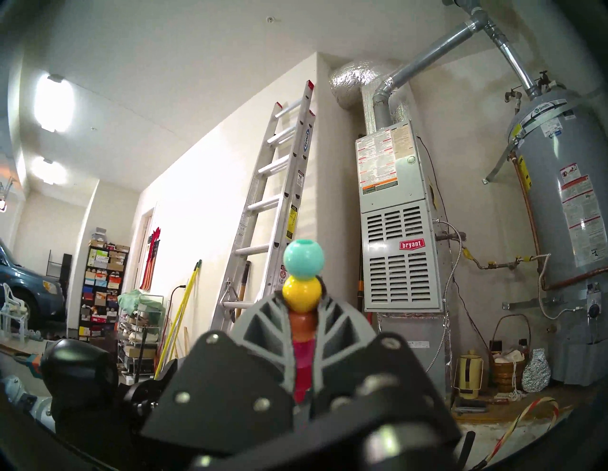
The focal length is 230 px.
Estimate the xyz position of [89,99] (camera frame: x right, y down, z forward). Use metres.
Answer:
(-2.608, -1.622, 2.260)

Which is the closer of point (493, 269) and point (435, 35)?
point (493, 269)

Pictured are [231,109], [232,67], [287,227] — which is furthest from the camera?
[231,109]

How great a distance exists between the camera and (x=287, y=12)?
1591mm

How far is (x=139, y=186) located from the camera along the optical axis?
4396mm

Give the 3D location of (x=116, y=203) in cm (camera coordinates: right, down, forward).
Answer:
(-376.2, -55.1, 429.2)

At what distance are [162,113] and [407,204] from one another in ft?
9.896

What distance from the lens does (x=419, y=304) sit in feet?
3.142

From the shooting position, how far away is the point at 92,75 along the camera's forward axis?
193.9 centimetres

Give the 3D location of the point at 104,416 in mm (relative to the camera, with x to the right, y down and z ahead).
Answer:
(-105, 100, 90)

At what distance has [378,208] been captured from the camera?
1.206 m

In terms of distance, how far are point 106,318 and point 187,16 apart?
4726 mm

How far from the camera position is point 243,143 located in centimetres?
225.5

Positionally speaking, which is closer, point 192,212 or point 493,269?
point 493,269

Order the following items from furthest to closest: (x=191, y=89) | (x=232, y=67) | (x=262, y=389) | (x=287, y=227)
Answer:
1. (x=191, y=89)
2. (x=232, y=67)
3. (x=287, y=227)
4. (x=262, y=389)

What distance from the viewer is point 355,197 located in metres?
1.960

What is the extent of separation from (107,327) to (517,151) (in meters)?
5.789

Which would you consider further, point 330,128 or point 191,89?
point 191,89

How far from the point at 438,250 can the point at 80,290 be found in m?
5.228

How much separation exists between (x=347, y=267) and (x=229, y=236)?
1032 millimetres

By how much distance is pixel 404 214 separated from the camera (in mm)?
1107

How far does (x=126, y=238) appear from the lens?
14.076 ft

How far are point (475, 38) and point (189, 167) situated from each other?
139.54 inches
